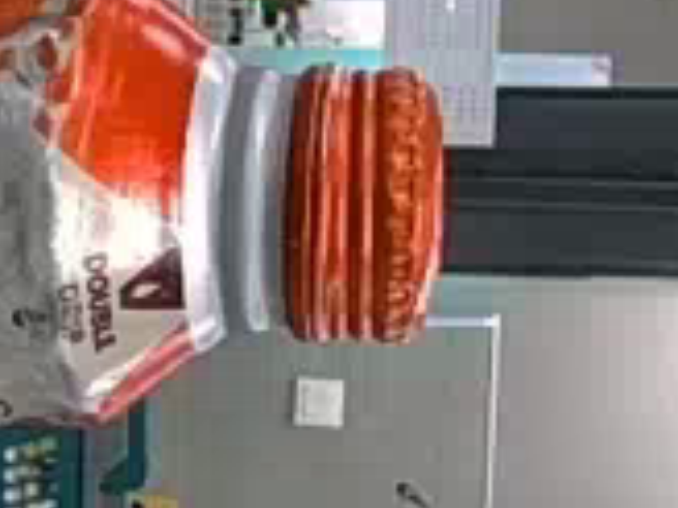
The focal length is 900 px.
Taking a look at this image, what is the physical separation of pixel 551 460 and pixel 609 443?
6.04 inches

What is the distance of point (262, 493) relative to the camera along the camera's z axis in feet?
7.89

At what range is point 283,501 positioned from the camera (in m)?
2.41

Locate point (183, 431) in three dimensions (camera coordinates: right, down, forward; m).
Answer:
(-0.415, 0.467, 2.390)

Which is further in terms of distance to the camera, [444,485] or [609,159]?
[444,485]

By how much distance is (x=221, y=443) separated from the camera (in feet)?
7.85

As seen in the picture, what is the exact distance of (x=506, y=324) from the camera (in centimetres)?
235.1

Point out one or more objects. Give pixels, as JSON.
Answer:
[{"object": "orange-capped bottle", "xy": [105, 183]}]

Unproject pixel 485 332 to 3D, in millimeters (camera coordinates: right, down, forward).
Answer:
(366, 195, 2328)

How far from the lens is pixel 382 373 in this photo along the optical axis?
237.1 cm

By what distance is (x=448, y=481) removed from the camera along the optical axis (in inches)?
94.55

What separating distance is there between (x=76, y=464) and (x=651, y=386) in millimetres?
2067

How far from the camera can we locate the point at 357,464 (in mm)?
2398

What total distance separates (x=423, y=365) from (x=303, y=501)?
18.88 inches

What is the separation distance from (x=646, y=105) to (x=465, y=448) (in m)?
1.09

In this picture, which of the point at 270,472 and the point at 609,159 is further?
the point at 270,472

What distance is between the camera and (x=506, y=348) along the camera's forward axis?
236.1cm
